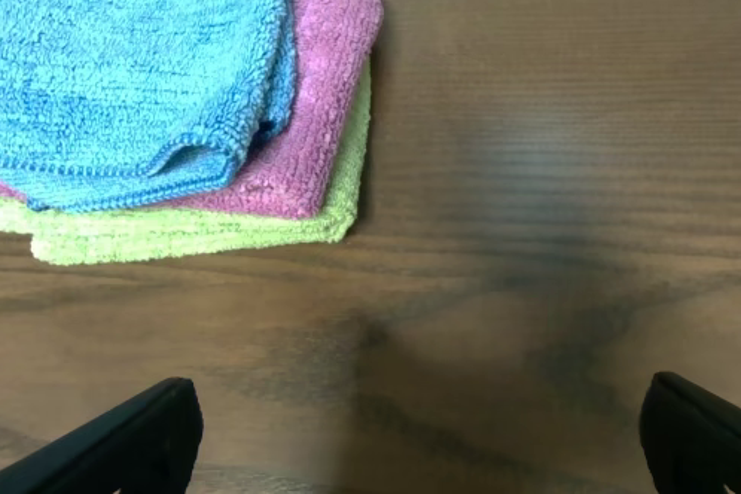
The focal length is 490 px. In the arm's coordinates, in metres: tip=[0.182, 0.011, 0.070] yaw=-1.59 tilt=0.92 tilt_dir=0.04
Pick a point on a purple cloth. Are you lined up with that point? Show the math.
Purple cloth: pixel (280, 183)
Where the gripper would land if it went straight down: (425, 428)
Offset right in the image ~ -0.048 m
Offset up in the image ~ 0.076 m
Image right, in the arm's axes = (cos(yaw), sin(yaw)) = (cos(-1.59), sin(-1.59)) = (-0.019, -1.000)
Image up, in the arm's axes = (-sin(yaw), cos(yaw)) = (1.000, -0.019)
Move = offset right * image right + offset up * image up = -0.048 * (-0.019, -1.000) + 0.076 * (1.000, -0.019) = (0.077, 0.047) m
New position = tip + move = (0.182, 0.011) + (0.077, 0.047) = (0.259, 0.058) m
Distance to move = sqrt(0.077**2 + 0.047**2) = 0.090 m
Lined up (within 0.02 m)? 0.090 >= 0.02, so no
